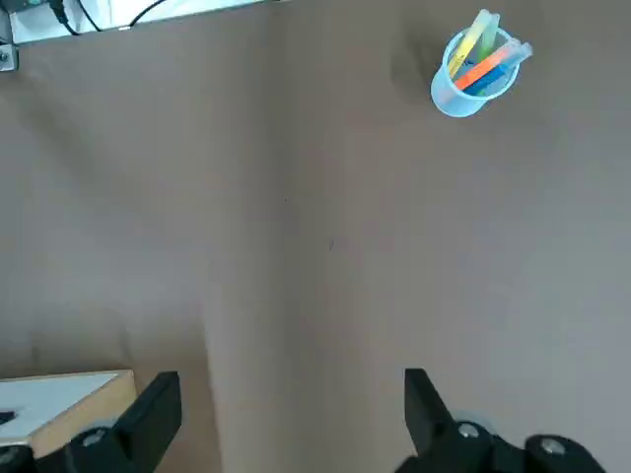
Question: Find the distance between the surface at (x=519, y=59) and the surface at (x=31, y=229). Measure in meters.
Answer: 0.771 m

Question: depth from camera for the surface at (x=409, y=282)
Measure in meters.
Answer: 0.578 m

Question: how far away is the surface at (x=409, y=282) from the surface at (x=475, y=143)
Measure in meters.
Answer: 0.226 m

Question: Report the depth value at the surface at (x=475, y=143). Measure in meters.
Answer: 0.556 m

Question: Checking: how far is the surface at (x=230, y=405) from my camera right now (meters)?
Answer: 0.621 m

